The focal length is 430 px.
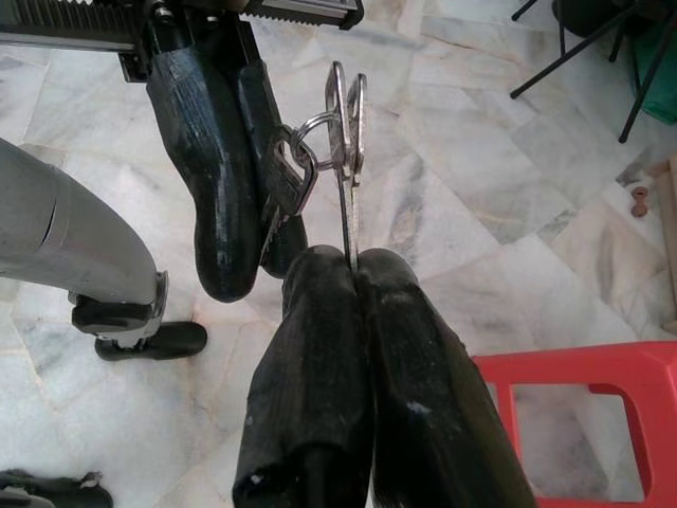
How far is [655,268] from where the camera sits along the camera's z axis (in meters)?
1.209

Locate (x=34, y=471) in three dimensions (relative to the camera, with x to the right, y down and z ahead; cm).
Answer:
(-49.9, 36.7, 69.2)

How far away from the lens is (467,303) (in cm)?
100.8

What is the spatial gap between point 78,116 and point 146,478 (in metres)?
0.775

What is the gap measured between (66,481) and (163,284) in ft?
1.474

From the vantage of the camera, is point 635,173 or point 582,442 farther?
point 635,173

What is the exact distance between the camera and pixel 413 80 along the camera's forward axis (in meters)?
1.250

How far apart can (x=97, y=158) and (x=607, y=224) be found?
53.27 inches

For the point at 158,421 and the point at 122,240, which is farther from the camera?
the point at 158,421

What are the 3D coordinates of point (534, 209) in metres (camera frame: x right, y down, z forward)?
(0.545, -0.108, 1.175)

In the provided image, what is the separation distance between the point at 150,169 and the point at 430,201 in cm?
67.4

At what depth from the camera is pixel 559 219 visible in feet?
3.880

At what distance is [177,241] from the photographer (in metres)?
0.892

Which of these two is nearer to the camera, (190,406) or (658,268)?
(190,406)

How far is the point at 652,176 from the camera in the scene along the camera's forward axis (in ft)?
4.408

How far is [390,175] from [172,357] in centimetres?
66.6

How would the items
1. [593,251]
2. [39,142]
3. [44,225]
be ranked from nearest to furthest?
[44,225] < [39,142] < [593,251]

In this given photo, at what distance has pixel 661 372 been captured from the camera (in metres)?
0.577

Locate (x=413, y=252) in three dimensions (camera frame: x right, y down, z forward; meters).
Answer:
(0.179, 0.011, 1.023)

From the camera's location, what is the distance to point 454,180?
1140 mm

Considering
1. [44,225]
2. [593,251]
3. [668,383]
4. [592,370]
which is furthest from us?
[593,251]

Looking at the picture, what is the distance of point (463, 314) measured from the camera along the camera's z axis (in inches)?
39.12

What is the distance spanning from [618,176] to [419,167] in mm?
688
